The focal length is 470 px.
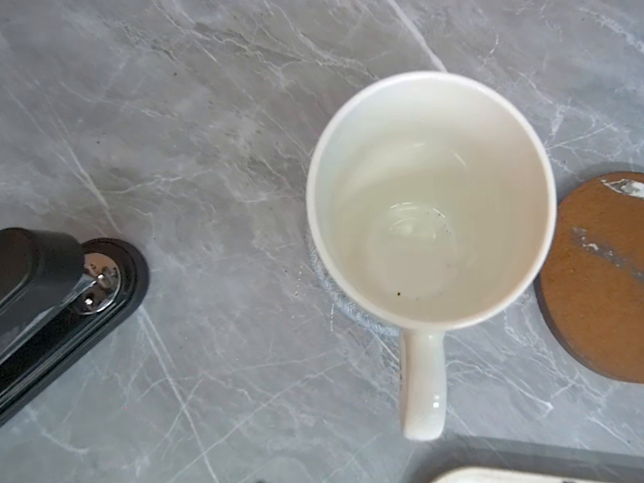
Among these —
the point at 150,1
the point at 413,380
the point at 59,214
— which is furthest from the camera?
the point at 150,1

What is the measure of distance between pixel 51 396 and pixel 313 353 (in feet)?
0.415

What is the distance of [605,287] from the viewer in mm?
229

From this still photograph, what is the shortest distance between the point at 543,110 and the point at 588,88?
33mm

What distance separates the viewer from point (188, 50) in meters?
0.298

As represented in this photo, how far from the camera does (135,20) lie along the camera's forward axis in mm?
305

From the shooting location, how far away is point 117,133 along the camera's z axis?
290mm

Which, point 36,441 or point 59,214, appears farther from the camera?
point 59,214

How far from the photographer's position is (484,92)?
0.509ft

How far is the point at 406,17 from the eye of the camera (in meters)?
0.289

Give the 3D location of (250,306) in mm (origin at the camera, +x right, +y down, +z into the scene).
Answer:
(-35, 32, 261)

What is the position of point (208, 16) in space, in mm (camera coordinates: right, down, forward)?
(-64, -125, 301)

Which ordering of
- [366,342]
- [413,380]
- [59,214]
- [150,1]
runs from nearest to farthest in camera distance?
[413,380] < [366,342] < [59,214] < [150,1]

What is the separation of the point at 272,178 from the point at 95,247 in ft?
0.304

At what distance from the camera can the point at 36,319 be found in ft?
0.755

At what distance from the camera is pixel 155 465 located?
0.818 ft

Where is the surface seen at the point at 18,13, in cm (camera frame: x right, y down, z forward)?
(-16.9, -12.3, 31.4)

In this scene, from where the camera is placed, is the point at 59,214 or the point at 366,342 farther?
the point at 59,214

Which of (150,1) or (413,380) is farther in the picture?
(150,1)

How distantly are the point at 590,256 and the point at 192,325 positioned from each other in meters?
0.213

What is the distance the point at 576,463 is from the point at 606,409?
0.031m

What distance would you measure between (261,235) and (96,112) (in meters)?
0.114

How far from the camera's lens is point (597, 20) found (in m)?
0.274
